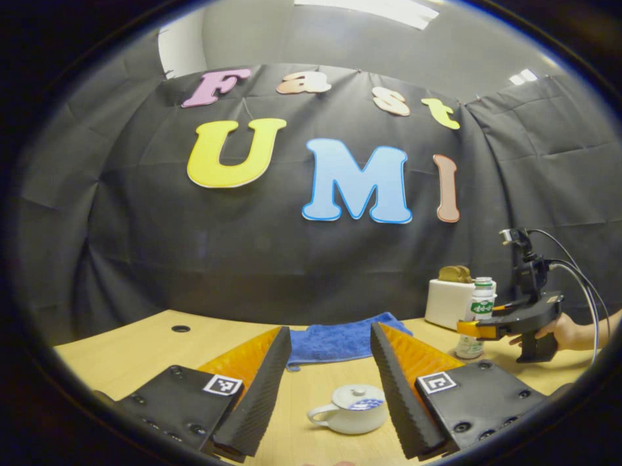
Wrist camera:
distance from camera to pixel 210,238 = 0.621 meters
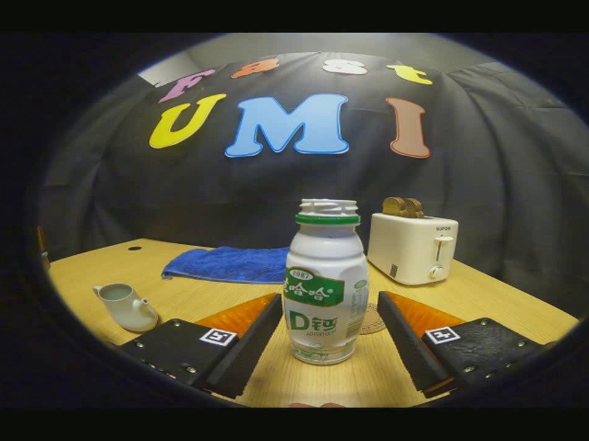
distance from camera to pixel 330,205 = 0.119 meters
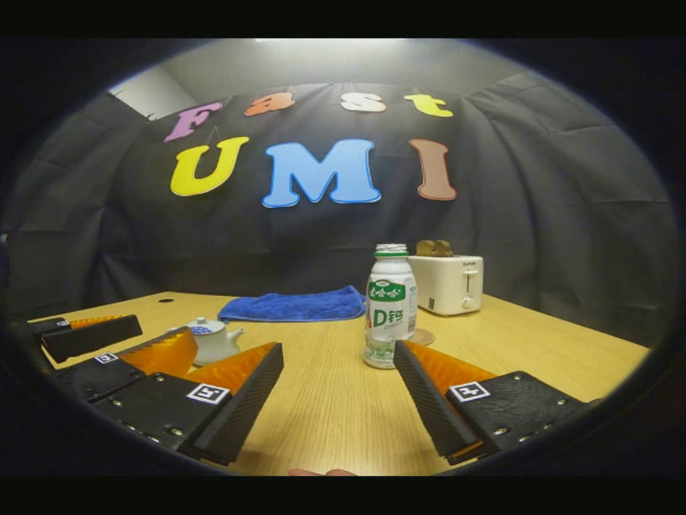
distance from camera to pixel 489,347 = 0.241 meters
